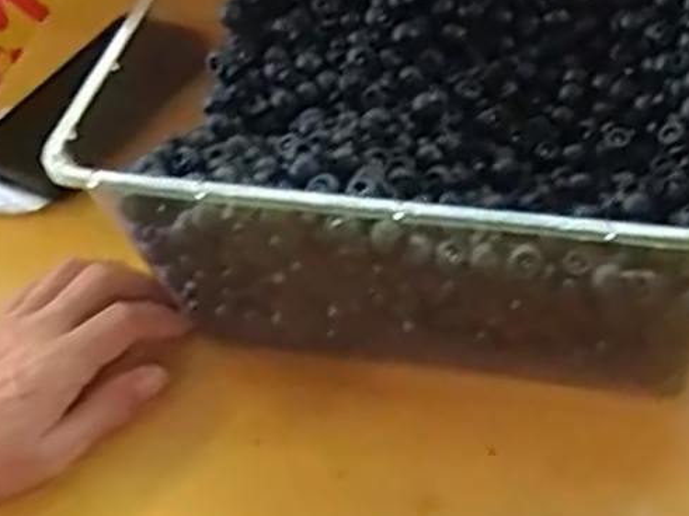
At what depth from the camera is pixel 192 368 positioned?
1.591 feet

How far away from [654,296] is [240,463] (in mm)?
211

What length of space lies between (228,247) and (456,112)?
15.3 centimetres

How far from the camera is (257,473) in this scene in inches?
17.40

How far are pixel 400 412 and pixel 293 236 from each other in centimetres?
11.7

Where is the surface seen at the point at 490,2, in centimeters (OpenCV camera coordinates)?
(8.1, -14.2, 50.3)

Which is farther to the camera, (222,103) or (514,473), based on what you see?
(222,103)

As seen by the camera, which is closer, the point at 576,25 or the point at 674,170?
the point at 674,170

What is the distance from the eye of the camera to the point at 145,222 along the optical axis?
1.398 feet

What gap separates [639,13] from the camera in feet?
1.592

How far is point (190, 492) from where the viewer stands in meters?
0.440

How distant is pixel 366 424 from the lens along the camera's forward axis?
451 millimetres

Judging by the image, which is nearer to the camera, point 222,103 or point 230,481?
point 230,481

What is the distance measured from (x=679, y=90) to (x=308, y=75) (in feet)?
0.638

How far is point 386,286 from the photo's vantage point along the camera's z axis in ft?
1.347

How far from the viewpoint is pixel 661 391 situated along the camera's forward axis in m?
0.438

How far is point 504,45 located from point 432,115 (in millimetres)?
78

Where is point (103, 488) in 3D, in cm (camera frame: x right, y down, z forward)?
(-11.4, 11.0, 44.8)

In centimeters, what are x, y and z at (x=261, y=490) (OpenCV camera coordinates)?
(-3.8, 10.9, 43.5)

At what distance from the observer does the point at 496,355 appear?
17.22 inches

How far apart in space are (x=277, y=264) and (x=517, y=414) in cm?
13.9
